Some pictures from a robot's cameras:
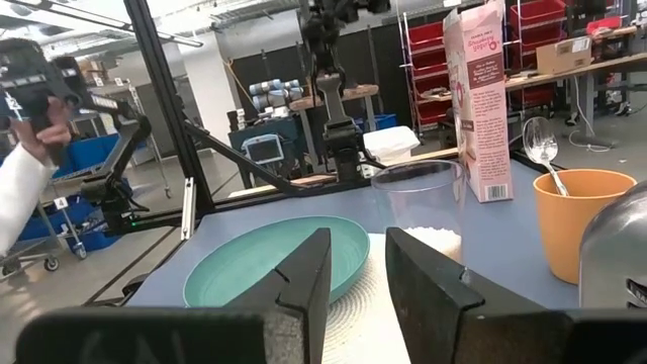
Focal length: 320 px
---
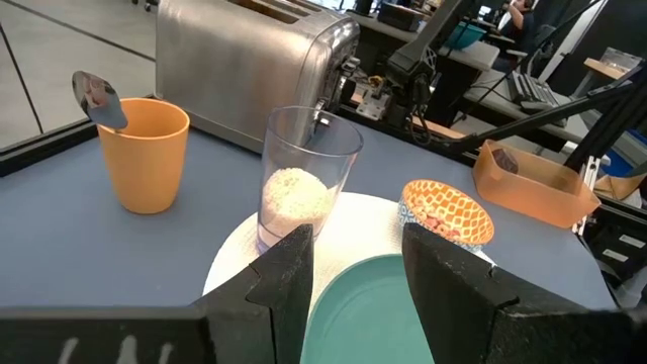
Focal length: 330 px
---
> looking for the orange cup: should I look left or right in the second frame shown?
left
